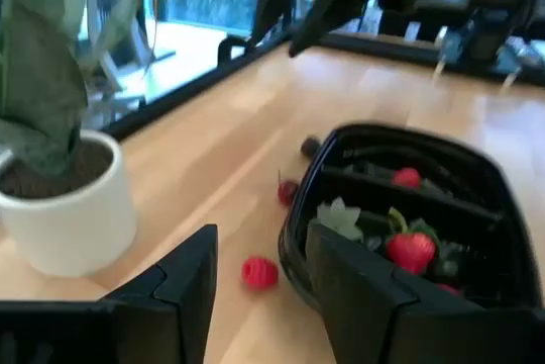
(1) What's the sideways correction so the jaws line up with the white pot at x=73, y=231?
Solution: Left: 114 millimeters.
(2) To center the red raspberry at x=258, y=267 on the gripper's axis, what sideways and vertical motion is required?
Solution: Right: 12 millimeters and down: 81 millimeters.
(3) How far ahead of the fingertips, along the gripper's axis, is the red raspberry at x=258, y=267?
Solution: 106 millimeters.
(4) Would the hand remain short of the white pot following a 50 millimeters forward move along its axis?
Solution: Yes.
